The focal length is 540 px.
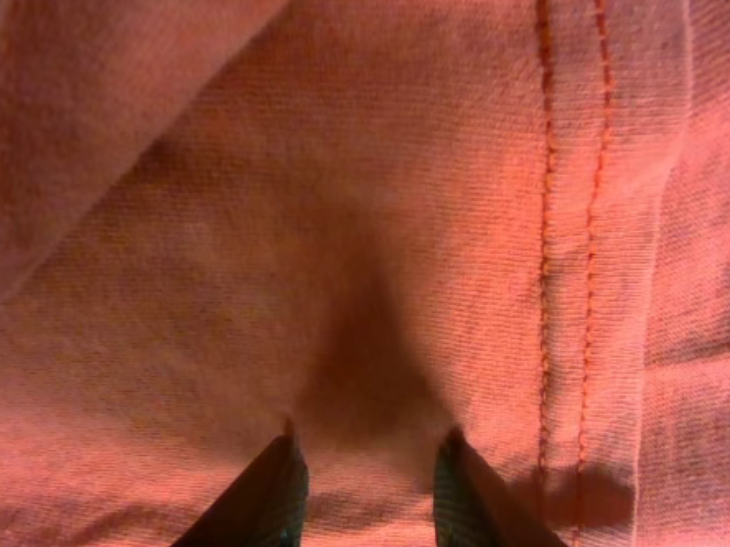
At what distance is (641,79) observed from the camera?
0.07 meters

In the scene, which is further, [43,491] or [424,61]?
[43,491]

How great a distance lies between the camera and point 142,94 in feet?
0.24

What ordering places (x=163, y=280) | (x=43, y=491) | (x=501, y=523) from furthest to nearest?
(x=43, y=491)
(x=163, y=280)
(x=501, y=523)

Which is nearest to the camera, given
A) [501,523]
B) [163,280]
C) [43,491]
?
[501,523]

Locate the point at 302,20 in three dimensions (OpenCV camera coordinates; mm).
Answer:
(-8, -32, 68)

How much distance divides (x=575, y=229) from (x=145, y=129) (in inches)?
2.46

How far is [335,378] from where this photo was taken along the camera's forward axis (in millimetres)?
91

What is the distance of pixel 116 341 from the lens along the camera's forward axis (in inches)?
3.54

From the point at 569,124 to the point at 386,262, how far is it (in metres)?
0.03

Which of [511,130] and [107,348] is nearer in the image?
[511,130]

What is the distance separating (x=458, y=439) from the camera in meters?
0.09

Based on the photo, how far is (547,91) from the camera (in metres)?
0.07

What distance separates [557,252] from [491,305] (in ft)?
0.04

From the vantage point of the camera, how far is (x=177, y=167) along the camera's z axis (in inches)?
3.03

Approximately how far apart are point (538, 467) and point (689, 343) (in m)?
0.03

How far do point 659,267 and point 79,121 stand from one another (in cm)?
8.5

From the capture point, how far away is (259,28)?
6.9 cm

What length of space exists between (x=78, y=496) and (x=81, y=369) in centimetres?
3.2

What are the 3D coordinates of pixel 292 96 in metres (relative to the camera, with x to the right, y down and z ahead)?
(-0.010, -0.023, 0.070)

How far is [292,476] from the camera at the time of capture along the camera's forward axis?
0.09 metres

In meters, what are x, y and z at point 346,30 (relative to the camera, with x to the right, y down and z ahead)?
(-0.002, -0.031, 0.067)
